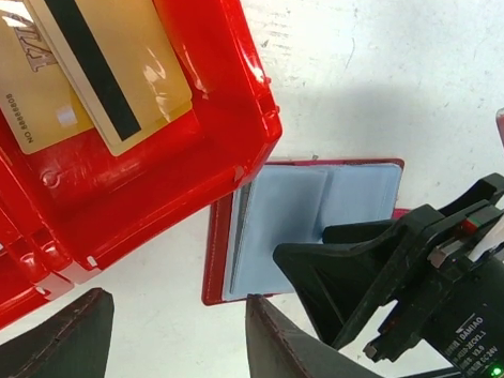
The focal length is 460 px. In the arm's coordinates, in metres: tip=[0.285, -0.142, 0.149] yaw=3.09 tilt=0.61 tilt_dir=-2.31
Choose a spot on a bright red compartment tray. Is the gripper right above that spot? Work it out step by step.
Bright red compartment tray: pixel (70, 202)
Spot straight below the gripper: (89, 186)
Error right in the image ≈ -0.013 m
Error up in the image ≈ -0.009 m
Image right, in the arm's axes = (cos(yaw), sin(yaw)) = (cos(3.09), sin(3.09)) = (-0.999, 0.052)
Image up, in the arm's axes = (-sin(yaw), cos(yaw)) = (-0.052, -0.999)
Move = error right · image right + error up · image up = -0.013 · (-0.999, 0.052) + (-0.009) · (-0.052, -0.999) = (0.013, 0.008) m
Goal = tip + move = (0.285, -0.142) + (0.013, 0.008) = (0.298, -0.134) m
Distance to move = √(0.013² + 0.008²) = 0.015 m
Lined up (within 0.02 m)? 0.015 < 0.02, so yes
